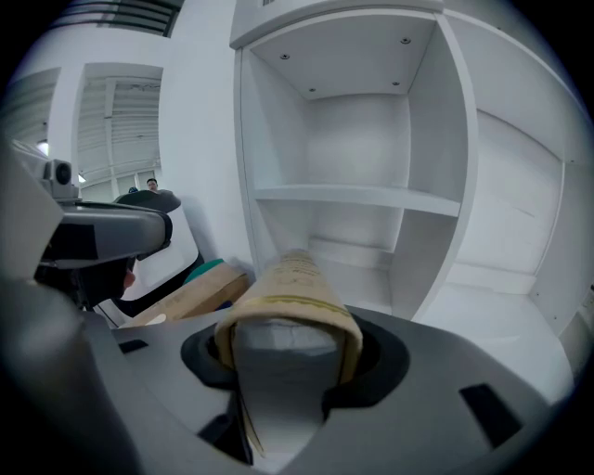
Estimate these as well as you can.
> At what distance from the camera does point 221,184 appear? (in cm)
I'd estimate 59.0 cm.
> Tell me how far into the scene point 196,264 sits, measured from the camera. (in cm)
Looks like 65.4 cm.
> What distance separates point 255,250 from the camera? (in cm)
Approximately 24.3 cm.
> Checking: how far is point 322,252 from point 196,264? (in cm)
My estimate is 66.7 cm.
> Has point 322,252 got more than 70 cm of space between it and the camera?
no
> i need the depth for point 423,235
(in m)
It's 0.177 m away.
